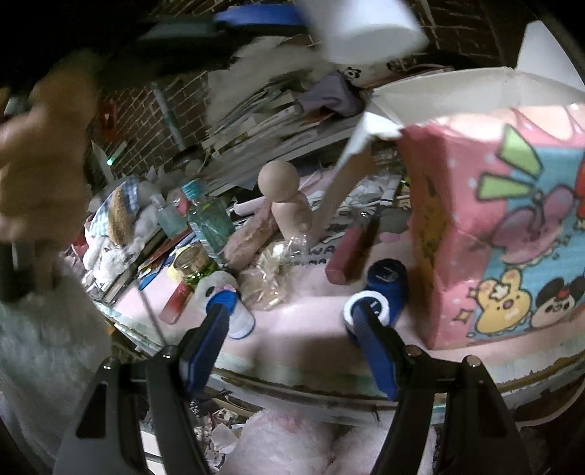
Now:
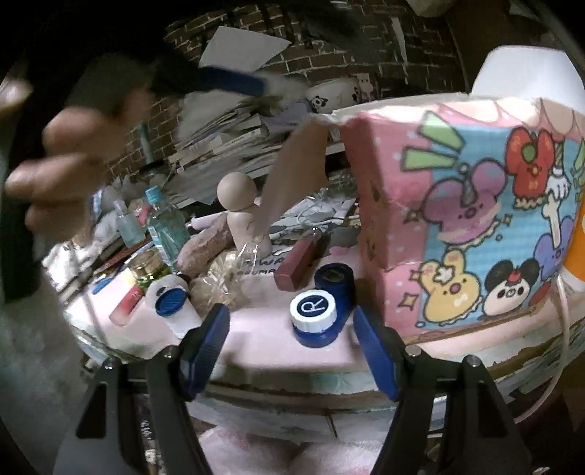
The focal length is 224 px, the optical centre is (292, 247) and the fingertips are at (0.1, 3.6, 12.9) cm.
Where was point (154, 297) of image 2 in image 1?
[203, 298]
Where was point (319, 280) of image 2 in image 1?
[372, 278]
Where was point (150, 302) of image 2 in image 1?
[200, 302]
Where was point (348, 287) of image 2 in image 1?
[402, 286]
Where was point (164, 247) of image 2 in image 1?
[208, 240]
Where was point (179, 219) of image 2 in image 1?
[220, 207]
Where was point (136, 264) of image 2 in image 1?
[182, 263]
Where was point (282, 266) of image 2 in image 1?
[333, 259]
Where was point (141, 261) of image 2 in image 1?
[186, 260]
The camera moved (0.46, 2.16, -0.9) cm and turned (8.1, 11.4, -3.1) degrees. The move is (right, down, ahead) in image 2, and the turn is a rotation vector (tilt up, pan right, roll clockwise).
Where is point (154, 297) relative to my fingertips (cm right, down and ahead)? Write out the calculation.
In image 1: (203, 298)
Lens distortion: too large to triangulate
Estimated depth ≈ 17.8 cm
Right of the camera ≈ -13.0 cm
Down from the camera ≈ 4.7 cm
From the fingertips = (right, down, depth) - fingertips = (-13.0, 4.7, 17.8) - (0.1, 3.6, 12.9) = (-13.1, 1.1, 4.9) cm
If I closed now, would that point be between the fingertips? no
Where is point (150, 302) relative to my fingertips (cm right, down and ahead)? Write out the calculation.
In image 1: (200, 302)
Lens distortion: too large to triangulate
Estimated depth ≈ 17.5 cm
Right of the camera ≈ -13.3 cm
Down from the camera ≈ 5.2 cm
From the fingertips = (right, down, depth) - fingertips = (-13.3, 5.2, 17.5) - (0.1, 3.6, 12.9) = (-13.4, 1.6, 4.6) cm
If I closed now, would that point be between the fingertips? no
